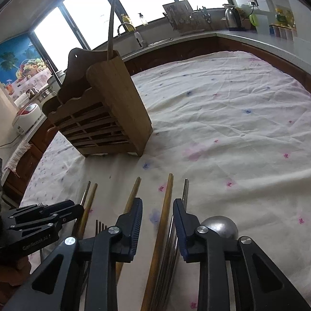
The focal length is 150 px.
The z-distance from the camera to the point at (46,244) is 9.1 cm.
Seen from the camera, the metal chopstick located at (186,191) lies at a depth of 14.8 cm.
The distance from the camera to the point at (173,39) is 99.2 cm.
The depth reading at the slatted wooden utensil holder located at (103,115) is 16.9 cm.
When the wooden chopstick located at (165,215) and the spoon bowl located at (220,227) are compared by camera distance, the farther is the wooden chopstick.
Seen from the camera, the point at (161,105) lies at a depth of 28.4 cm.
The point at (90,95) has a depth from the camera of 14.5 cm.
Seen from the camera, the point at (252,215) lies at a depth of 10.3 cm.
